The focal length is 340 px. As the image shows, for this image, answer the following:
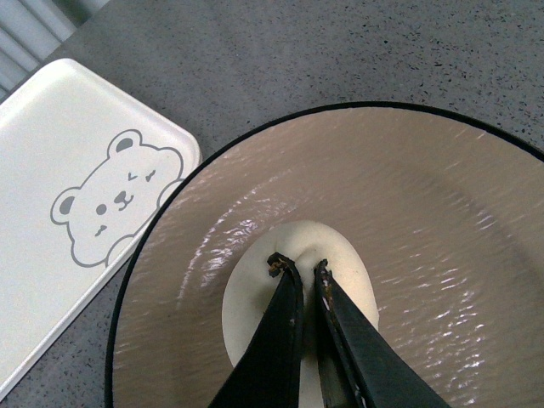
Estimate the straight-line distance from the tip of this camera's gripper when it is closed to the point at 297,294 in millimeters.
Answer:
18

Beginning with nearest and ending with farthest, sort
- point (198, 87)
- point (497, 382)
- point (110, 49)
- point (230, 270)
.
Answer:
point (497, 382) < point (230, 270) < point (198, 87) < point (110, 49)

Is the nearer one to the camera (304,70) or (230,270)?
(230,270)

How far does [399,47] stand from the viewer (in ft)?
0.83

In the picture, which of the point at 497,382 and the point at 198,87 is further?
the point at 198,87

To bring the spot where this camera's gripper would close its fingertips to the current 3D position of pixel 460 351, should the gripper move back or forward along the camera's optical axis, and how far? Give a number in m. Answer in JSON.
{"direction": "forward", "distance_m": 0.039}

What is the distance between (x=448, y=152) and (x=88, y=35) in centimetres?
43.4

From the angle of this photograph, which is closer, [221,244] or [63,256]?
[221,244]

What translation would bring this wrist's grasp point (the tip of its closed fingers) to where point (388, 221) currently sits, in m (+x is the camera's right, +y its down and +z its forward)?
(0.051, -0.015, 0.072)

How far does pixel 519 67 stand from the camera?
218 millimetres

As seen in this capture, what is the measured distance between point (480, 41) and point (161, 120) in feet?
0.81

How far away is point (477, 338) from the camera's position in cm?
14.1

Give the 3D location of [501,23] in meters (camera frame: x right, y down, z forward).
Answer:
(0.163, -0.131, 0.237)

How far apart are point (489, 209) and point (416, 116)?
0.183ft

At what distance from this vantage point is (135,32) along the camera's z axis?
377 mm

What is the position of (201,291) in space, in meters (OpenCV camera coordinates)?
(-0.038, 0.044, 0.182)

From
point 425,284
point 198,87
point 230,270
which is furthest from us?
point 198,87

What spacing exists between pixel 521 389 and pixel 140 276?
174mm

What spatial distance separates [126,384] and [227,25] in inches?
12.44

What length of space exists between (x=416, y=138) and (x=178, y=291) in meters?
0.15

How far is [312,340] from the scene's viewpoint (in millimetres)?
84

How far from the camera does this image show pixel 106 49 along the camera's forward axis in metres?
0.38

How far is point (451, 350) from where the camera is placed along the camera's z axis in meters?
0.14

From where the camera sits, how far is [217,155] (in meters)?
0.20

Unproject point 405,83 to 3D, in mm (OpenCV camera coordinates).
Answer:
(94, -89, 238)

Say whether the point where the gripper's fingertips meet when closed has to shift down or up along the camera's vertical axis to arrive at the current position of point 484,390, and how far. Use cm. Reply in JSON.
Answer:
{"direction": "down", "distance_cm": 5.0}

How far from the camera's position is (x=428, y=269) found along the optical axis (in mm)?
159
